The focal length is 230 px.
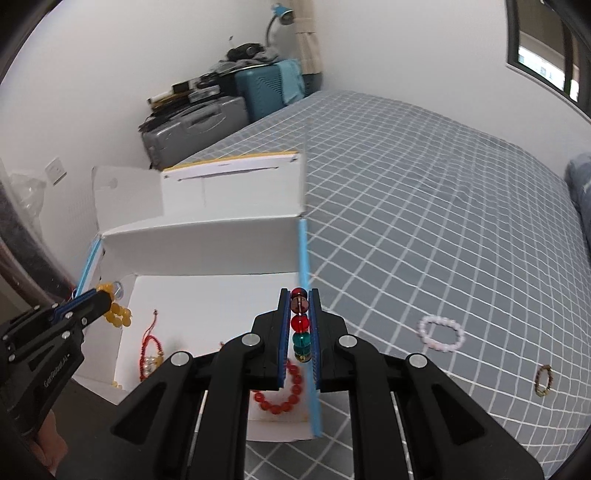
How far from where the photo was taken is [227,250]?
1.003ft

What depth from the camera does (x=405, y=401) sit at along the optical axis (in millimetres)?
53

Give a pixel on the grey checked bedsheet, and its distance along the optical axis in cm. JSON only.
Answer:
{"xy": [425, 207], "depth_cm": 47.0}

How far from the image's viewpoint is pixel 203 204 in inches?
18.99

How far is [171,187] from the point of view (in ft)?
1.55

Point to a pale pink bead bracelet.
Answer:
(441,332)

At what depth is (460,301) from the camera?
0.980 ft

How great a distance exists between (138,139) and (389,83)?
3.993 feet

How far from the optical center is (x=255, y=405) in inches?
8.87

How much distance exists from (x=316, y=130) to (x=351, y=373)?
0.85 meters

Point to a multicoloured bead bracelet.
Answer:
[300,325]

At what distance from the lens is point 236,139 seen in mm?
744

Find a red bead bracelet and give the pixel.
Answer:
(281, 399)

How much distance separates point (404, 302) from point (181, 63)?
122.3 cm

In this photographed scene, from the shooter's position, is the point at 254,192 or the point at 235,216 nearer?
the point at 235,216

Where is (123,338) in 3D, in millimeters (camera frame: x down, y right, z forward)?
(168, -306, 275)

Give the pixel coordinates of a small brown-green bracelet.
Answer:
(544, 380)

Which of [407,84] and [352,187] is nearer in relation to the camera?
[352,187]

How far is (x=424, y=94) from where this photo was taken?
2.619 ft

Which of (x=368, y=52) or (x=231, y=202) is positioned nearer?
(x=231, y=202)

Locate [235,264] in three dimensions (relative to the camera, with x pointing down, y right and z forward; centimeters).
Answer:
(3.6, -10.0, 33.1)

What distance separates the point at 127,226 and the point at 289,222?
0.26 metres
